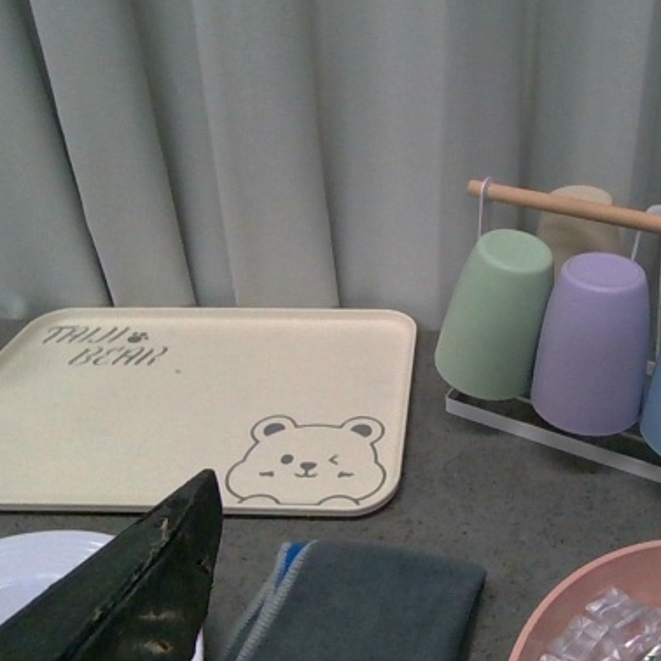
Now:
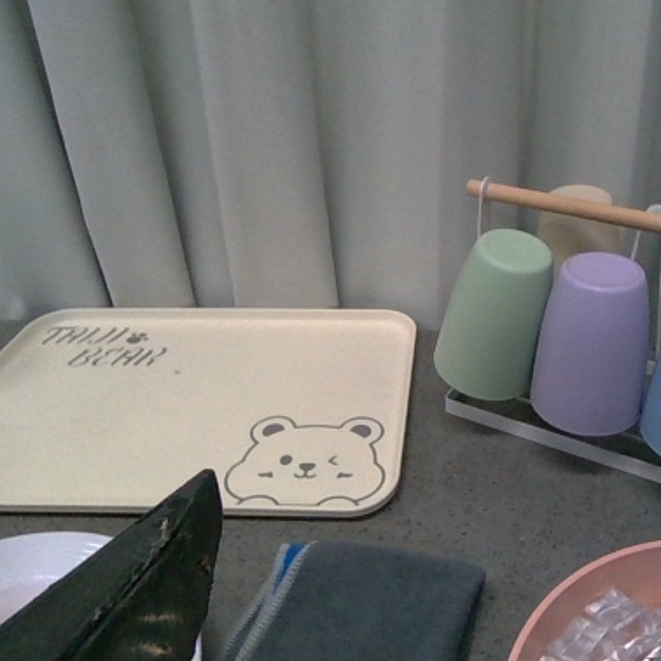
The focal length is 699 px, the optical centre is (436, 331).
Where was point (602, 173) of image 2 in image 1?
[602, 174]
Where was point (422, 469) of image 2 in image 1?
[422, 468]
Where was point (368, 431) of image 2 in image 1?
[368, 430]
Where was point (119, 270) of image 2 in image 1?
[120, 269]
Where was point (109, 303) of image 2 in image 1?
[110, 302]
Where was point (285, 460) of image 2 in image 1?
[286, 460]
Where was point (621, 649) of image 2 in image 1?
[622, 647]
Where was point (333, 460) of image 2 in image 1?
[333, 460]
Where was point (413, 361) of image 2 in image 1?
[414, 360]
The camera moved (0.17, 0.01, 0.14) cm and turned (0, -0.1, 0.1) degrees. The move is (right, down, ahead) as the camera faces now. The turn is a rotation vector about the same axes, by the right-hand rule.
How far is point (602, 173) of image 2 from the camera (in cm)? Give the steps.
Match in image 1: (602, 174)
Lens distortion: small
With the camera's turn undone = (602, 174) rotated by (0, 0.1, -0.1) degrees = (603, 174)
Shift in x = 603 − 602 = 1 px, too small to triangulate
Depth by eye ≈ 60.8 cm
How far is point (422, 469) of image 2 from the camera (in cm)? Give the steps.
Match in image 1: (422, 468)
Lens distortion: small
With the camera's turn undone = (422, 468) rotated by (0, 0.1, -0.1) degrees = (423, 468)
Shift in x = 423 − 422 = 1 px, too small to triangulate
Depth by eye ≈ 51.9 cm
